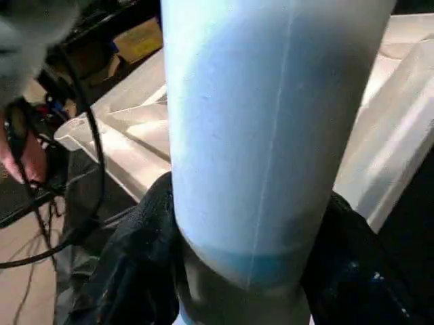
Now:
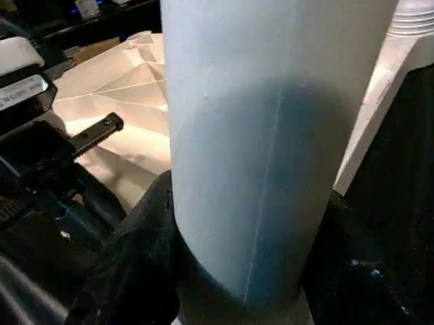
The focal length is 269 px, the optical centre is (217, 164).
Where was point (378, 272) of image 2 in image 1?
on the gripper
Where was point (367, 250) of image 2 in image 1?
on the gripper
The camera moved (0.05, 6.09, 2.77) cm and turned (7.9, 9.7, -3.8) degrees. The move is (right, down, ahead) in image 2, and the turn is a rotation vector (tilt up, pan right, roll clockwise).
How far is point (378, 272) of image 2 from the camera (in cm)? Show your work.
In image 1: it moves with the camera, so can't triangulate
Depth ~ 5.7 cm
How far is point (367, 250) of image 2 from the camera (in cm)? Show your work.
In image 1: it moves with the camera, so can't triangulate
Depth ~ 6.0 cm
